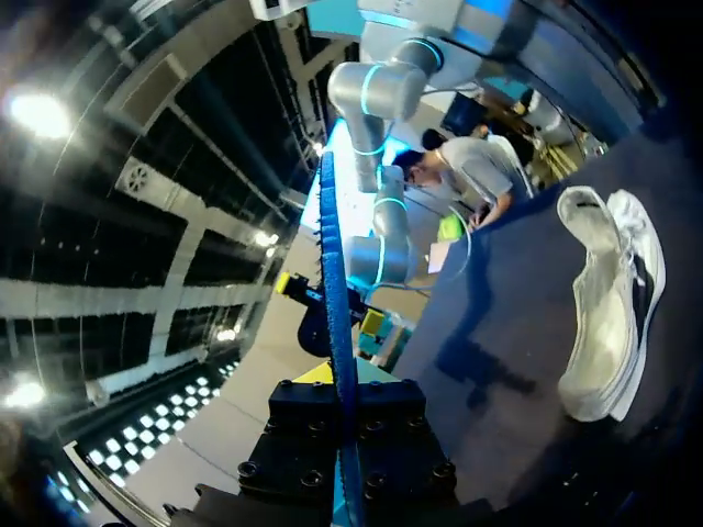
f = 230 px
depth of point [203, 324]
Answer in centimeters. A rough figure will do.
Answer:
About 538 centimeters from the camera.
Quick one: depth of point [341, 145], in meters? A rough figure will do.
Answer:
Estimated at 1.76 meters.
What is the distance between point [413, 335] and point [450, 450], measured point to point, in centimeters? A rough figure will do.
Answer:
Best guess: 64 centimeters.
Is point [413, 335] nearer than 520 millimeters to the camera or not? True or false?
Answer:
False.
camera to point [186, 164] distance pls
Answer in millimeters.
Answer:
Around 3257 millimeters.
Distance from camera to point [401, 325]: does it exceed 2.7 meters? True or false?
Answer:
False.
